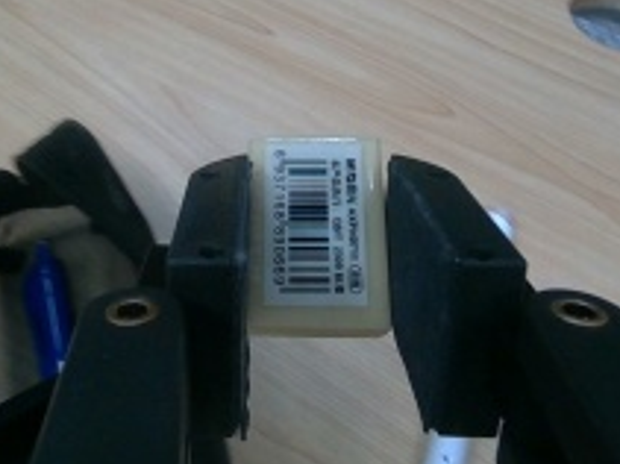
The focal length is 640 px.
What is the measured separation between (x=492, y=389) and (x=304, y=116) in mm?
224

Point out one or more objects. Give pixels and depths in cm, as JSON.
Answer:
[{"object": "barcode label", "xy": [315, 230], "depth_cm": 10.5}, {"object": "blue pen", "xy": [48, 306], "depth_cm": 23.5}]

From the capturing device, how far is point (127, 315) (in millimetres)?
72

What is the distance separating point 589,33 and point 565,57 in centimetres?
2.4

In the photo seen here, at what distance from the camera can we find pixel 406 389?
23.4cm

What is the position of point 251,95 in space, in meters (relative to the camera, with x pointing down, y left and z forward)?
(-0.065, 0.028, 0.297)

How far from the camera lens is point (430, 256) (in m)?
0.083

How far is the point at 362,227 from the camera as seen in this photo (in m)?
0.106

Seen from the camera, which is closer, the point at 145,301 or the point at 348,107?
the point at 145,301

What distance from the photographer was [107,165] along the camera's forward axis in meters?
0.208

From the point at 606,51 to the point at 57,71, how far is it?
268mm

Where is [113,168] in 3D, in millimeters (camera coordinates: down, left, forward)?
(-21, 66, 208)

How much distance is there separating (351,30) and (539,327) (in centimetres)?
27.1

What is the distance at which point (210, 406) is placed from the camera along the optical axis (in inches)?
3.19

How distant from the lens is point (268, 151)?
114 millimetres

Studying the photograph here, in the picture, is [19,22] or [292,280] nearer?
[292,280]

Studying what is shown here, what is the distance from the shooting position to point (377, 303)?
99 mm

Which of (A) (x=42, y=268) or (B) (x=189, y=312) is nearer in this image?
(B) (x=189, y=312)
